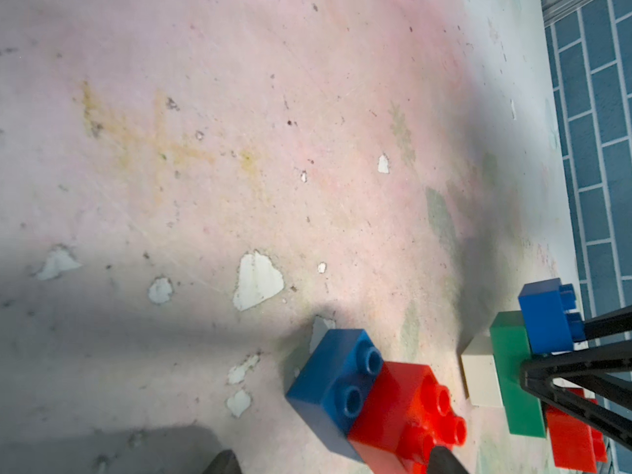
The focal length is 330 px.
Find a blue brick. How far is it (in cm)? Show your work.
Location: (335, 380)
Opposite edges: (294, 381), (366, 396)
Size in the image = √((366 - 294)² + (396 - 381)²) = 74 px
True size ≈ 2.5 cm
Distance = focal length · true size / size in the image = 330 · 2.5 / 74 = 11.1 cm
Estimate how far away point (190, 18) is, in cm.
10.3
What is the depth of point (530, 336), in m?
0.186
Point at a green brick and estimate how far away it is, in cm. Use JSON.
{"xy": [507, 329], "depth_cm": 19.2}
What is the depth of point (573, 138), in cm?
59.3
